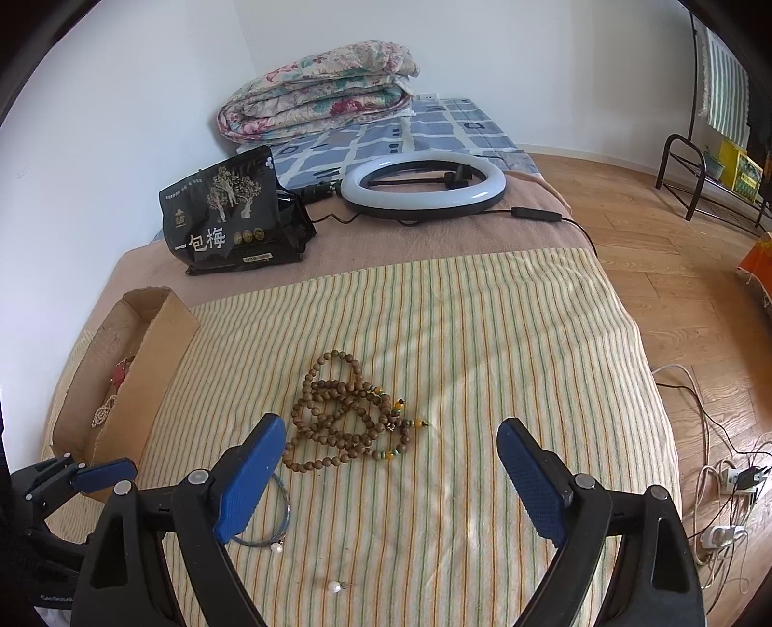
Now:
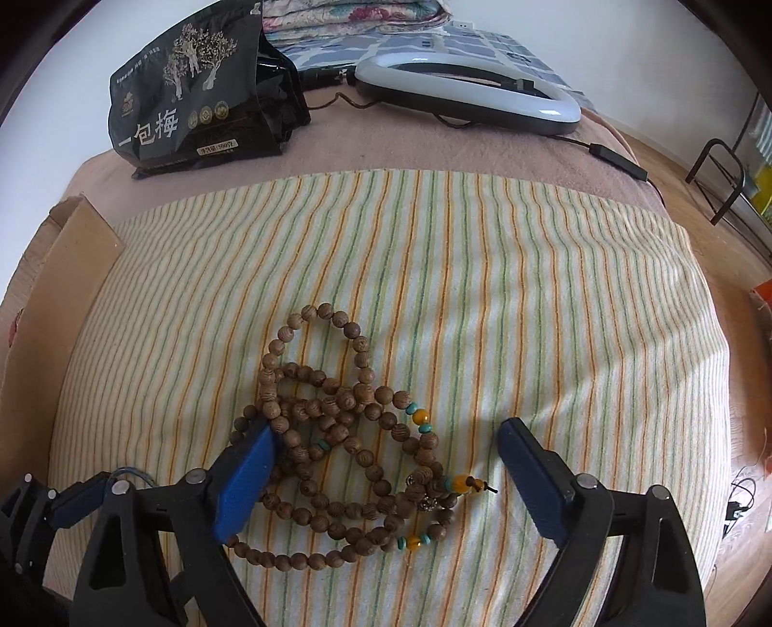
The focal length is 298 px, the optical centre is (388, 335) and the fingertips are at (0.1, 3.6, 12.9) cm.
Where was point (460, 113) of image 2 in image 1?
[410, 216]
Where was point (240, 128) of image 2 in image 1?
[271, 243]
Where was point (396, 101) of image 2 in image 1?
[370, 214]
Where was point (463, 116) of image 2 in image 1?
[413, 218]
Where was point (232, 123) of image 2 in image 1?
[266, 241]
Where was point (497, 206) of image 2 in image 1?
[431, 280]
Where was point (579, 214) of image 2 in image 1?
[487, 270]
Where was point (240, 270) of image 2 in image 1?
[292, 335]
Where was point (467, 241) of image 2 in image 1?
[412, 304]
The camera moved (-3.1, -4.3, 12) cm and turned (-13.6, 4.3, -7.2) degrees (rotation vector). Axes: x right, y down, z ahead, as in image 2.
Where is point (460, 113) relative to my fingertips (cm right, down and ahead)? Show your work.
Same point in image 1: (410, 216)
Lens distortion: too large to triangulate
Depth ≈ 18.6 cm
Right of the camera ≈ 5.8 cm
Down from the camera ≈ -18.0 cm
From the fingertips = (right, down, depth) - fingertips = (5.8, -18.0, 18.6) - (0.1, 3.6, 12.9) = (5.7, -21.6, 5.7) cm
Would closing now pinch that exact spot? no
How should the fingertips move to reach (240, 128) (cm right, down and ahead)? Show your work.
Same point in image 1: (271, 243)
Lens distortion: too large to triangulate
Depth ≈ 16.7 cm
Right of the camera ≈ -11.5 cm
Down from the camera ≈ -16.1 cm
From the fingertips = (right, down, depth) - fingertips = (-11.5, -16.1, 16.7) - (0.1, 3.6, 12.9) = (-11.6, -19.7, 3.8) cm
Would closing now pinch that exact spot? no
